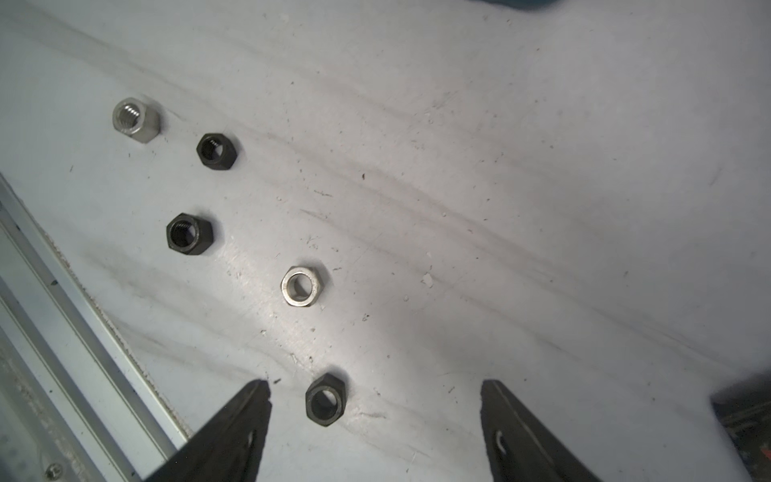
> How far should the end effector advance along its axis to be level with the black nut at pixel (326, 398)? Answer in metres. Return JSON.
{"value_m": 0.047}
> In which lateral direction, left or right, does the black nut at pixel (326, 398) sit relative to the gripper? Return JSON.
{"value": "left"}
